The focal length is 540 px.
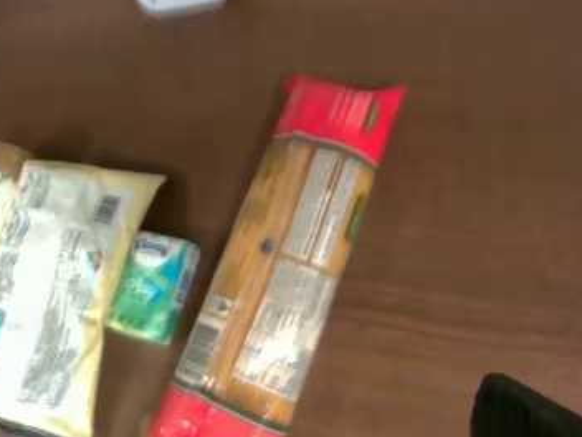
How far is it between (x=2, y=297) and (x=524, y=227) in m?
0.370

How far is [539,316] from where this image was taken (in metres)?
0.350

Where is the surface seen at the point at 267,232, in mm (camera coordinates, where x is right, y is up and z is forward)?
(-17, -9, 362)

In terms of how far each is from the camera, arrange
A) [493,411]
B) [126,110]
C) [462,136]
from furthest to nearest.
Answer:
[126,110] > [462,136] > [493,411]

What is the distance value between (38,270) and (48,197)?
0.060m

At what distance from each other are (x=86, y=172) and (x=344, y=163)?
0.682ft

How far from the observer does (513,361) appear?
1.125ft

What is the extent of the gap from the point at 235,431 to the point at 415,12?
1.134ft

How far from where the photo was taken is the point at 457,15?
0.439 metres

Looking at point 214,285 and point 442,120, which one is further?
point 442,120

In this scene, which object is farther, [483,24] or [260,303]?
[483,24]

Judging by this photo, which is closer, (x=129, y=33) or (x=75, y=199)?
(x=75, y=199)

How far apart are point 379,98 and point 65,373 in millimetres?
292

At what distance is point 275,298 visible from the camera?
1.131ft

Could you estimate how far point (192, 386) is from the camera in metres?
0.335

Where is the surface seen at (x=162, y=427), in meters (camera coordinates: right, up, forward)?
(-0.082, -0.133, 0.335)

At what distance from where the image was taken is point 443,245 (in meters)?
0.376

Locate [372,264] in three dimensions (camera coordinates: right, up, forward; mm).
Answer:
(54, -31, 381)

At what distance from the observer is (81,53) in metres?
0.517

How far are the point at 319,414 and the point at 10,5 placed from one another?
1.805 feet

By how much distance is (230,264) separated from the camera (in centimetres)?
36.4

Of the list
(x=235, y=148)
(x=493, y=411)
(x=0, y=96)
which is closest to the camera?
(x=493, y=411)

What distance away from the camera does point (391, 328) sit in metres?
0.363
